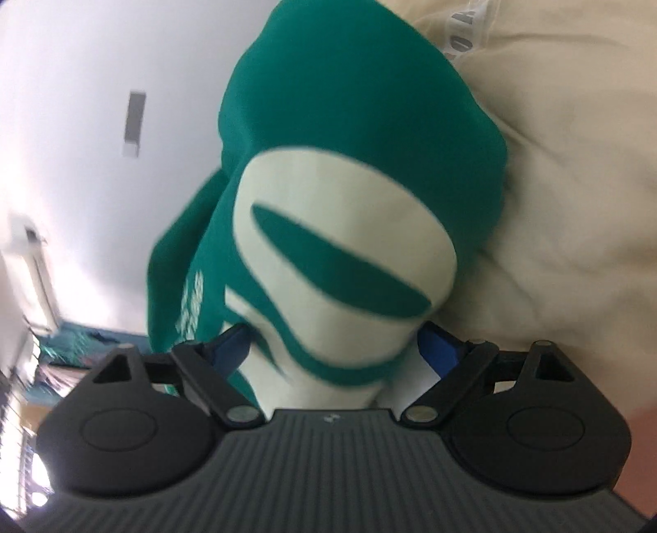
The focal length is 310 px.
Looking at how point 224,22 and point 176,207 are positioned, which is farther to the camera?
point 176,207

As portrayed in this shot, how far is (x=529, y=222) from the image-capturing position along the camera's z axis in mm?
105

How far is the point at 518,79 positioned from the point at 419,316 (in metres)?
0.115

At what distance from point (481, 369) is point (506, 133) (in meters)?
0.101

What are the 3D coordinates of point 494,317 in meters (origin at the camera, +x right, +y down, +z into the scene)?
(0.065, 0.023, 0.111)

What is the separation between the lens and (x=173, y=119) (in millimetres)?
1298

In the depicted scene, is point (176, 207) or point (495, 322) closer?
point (495, 322)

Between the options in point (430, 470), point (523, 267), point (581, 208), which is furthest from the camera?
point (523, 267)

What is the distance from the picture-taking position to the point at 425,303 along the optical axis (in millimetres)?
110

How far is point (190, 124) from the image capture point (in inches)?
52.85

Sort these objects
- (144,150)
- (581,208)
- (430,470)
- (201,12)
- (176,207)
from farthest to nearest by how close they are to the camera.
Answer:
(176,207)
(144,150)
(201,12)
(581,208)
(430,470)

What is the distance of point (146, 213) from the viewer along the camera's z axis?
5.235 feet

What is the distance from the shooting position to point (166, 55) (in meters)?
1.058

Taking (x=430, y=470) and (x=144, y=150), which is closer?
(x=430, y=470)

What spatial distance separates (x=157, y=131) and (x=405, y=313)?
167.9cm

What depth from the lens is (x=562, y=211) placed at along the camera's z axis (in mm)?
91

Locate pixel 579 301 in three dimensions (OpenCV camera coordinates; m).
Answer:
(0.092, 0.016, 0.088)

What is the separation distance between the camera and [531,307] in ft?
0.337

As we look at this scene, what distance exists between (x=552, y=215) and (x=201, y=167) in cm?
171.3

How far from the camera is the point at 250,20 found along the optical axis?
1.066m

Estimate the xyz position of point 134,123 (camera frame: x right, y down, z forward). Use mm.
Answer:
(-1043, -713, 1232)

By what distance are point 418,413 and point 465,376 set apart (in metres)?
0.019

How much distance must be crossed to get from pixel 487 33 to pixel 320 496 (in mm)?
193
